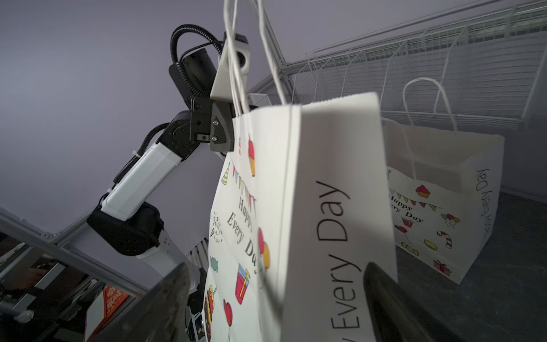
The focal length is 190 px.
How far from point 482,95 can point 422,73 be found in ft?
0.410

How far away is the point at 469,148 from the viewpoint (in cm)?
33.3

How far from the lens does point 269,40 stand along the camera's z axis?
0.811 metres

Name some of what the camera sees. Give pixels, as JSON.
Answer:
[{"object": "paper bag", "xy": [295, 192]}]

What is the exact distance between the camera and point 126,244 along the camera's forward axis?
37.5 centimetres

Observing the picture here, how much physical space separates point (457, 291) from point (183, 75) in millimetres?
642

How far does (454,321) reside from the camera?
371 mm

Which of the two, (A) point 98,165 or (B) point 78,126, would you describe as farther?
(A) point 98,165

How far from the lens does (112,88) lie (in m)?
0.599

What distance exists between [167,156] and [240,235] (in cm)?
23.8

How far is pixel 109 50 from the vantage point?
574 millimetres

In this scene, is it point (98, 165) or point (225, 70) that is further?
point (98, 165)

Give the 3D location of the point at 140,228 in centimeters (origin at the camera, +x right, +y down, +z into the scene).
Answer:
(-26.9, 11.6, 38.1)

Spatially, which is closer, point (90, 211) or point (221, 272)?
point (221, 272)

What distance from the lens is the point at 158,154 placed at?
323 mm

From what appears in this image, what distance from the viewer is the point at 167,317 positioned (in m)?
0.079

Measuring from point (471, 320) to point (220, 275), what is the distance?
49.1 cm

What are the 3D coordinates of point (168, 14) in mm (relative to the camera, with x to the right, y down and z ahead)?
(-346, -461, 622)
